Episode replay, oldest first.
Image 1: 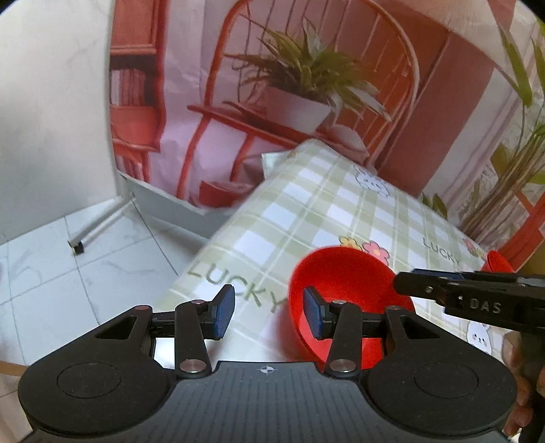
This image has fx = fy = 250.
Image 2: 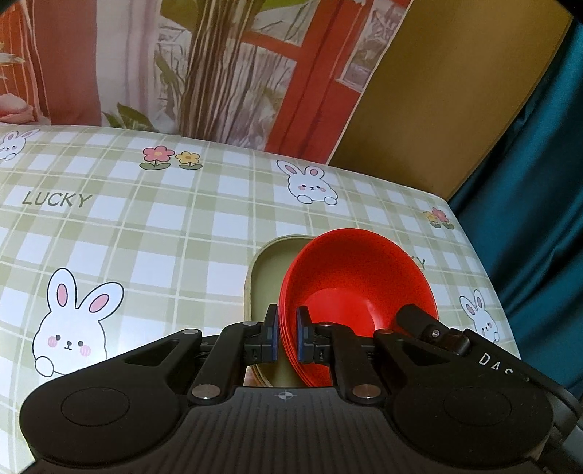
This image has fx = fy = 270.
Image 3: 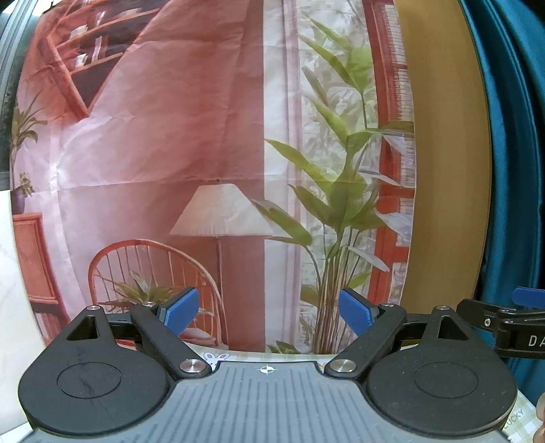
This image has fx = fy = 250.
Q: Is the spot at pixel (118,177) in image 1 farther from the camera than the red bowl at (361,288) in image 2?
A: Yep.
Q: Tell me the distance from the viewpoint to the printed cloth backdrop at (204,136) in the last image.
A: 21 in.
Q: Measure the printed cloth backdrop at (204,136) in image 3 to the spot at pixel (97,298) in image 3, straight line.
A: 23 in.
